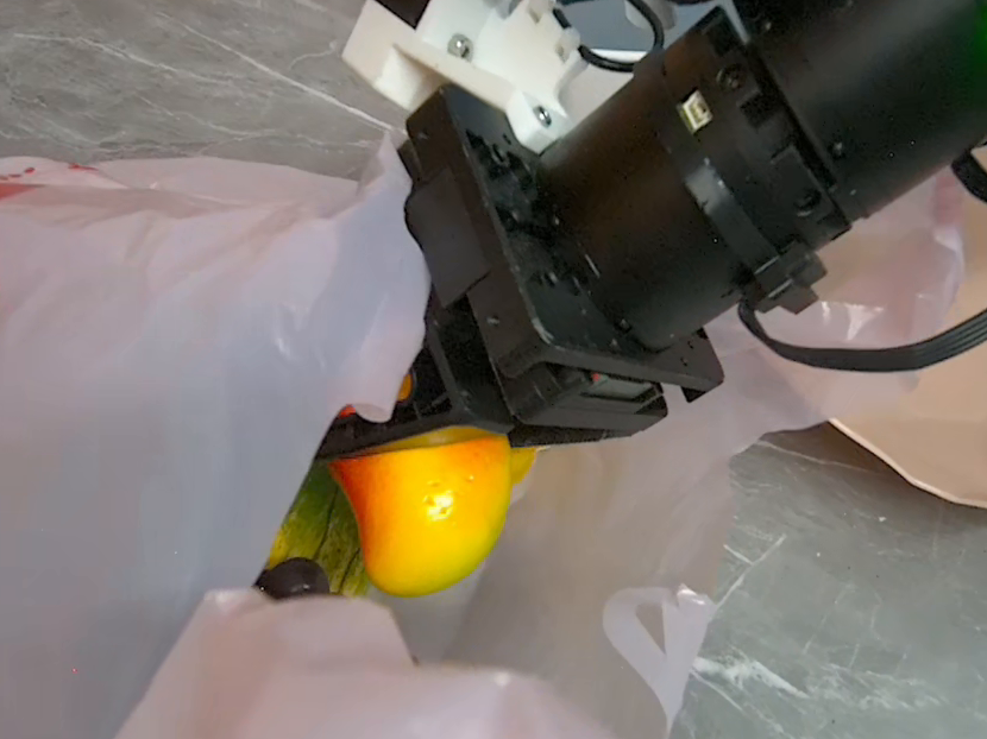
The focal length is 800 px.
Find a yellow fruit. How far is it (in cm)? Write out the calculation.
Pixel: (431, 497)
Endpoints: (359, 532), (507, 503)
Span in the image = sqrt((507 - 359)^2 + (532 - 503)^2) = 151 px
Real span ≈ 4.0 cm
Distance from the camera = focal length * real span / span in the image = 800 * 4.0 / 151 = 21.2 cm
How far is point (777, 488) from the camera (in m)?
0.354
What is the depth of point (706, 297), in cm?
17.3
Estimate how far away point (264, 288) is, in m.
0.145
